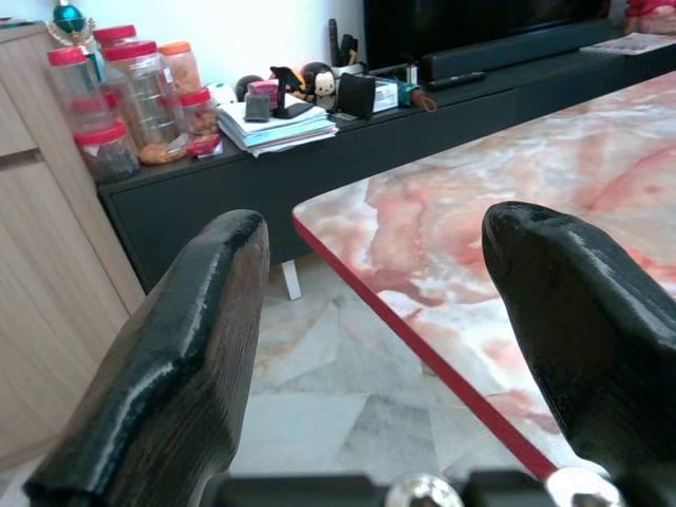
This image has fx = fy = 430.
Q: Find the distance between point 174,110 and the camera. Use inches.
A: 40.6 inches.
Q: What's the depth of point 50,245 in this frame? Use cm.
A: 79.6 centimetres.
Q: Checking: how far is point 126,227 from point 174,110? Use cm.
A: 30.1 centimetres.
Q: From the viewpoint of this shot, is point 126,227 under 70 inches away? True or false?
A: True.
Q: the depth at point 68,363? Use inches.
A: 36.2 inches.
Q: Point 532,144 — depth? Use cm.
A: 43.9 centimetres.
